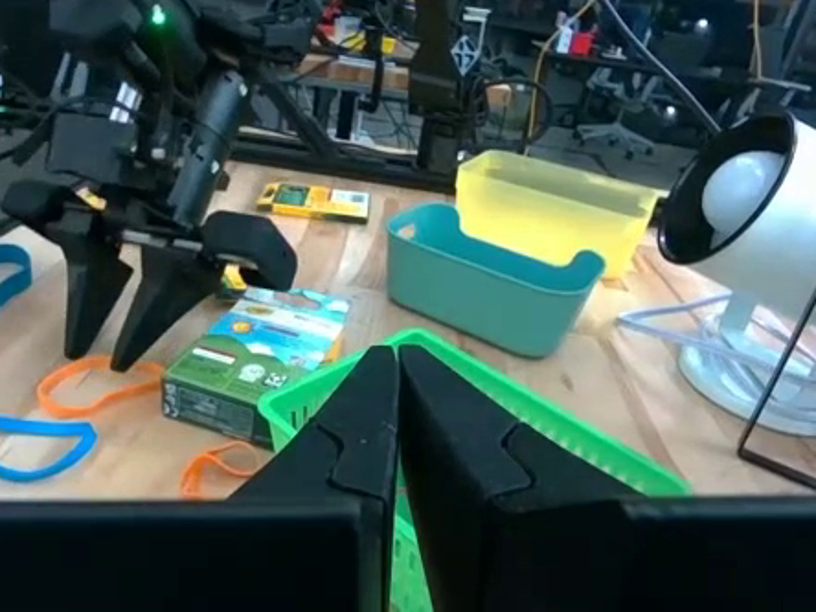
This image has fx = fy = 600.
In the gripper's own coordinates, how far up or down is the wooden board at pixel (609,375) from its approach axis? For the arm to point straight at the wooden board at pixel (609,375), its up/down shift in the gripper frame is 155 millimetres down.
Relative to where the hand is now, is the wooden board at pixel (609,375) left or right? Right, that's it.
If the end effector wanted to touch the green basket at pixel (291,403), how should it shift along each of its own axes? You'd move 38 millimetres to the left, 92 millimetres down and 137 millimetres forward.
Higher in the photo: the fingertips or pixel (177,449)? In the photo, the fingertips appear higher than pixel (177,449).
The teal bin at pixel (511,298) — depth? I'd estimate 408 millimetres.
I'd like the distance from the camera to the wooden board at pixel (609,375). Close to 419 millimetres.
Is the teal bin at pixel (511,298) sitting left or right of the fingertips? Right, as far as I can tell.
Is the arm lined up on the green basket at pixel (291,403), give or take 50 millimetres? Nope.
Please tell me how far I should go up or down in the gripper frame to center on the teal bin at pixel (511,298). The gripper's vertical error to the teal bin at pixel (511,298), expressed in its own frame, is 100 millimetres down.
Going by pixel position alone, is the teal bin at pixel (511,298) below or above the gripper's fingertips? The teal bin at pixel (511,298) appears above the gripper's fingertips in the picture.
